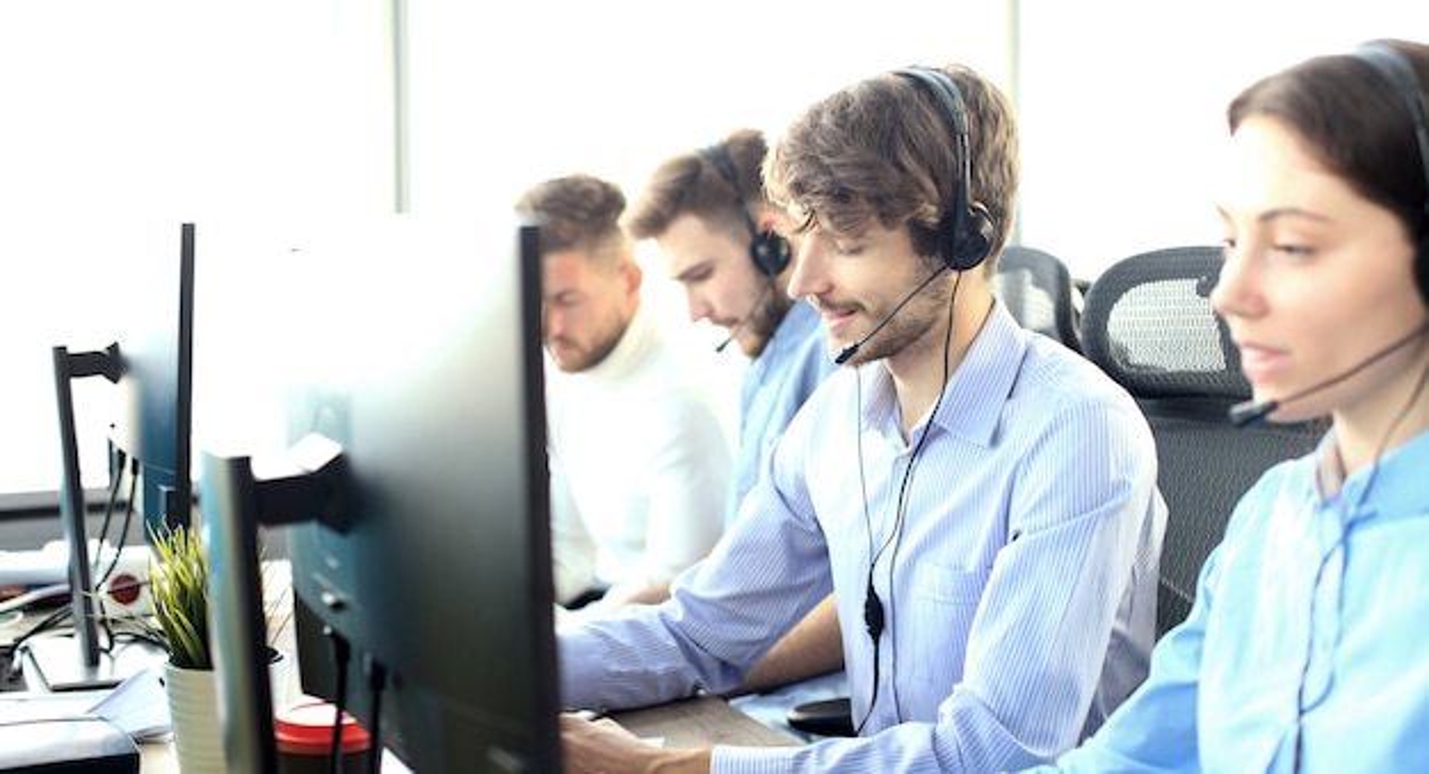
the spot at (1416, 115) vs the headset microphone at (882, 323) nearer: The spot at (1416, 115)
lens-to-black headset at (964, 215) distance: 2.23 meters
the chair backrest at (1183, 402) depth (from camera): 2.47 meters
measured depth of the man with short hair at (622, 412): 3.17 meters
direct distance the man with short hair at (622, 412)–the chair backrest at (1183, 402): 0.94 meters
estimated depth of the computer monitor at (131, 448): 2.44 meters
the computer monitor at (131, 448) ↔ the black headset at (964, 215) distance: 0.90 meters
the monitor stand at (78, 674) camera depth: 2.37 meters
